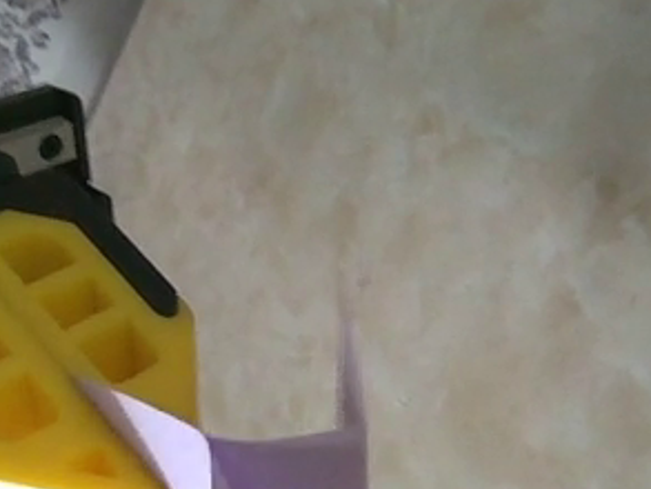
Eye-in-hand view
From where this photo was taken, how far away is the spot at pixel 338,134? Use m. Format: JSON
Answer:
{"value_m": 0.398}
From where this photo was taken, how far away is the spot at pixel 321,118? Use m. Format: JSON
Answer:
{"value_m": 0.413}
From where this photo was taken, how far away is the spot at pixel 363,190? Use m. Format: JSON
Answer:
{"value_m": 0.373}
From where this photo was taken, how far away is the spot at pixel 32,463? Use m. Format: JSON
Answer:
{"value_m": 0.116}
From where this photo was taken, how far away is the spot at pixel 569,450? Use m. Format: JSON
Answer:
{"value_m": 0.258}
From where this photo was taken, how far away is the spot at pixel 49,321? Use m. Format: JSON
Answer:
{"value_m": 0.134}
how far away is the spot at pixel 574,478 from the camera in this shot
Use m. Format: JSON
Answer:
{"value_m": 0.253}
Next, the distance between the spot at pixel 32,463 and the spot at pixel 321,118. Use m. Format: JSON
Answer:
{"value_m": 0.312}
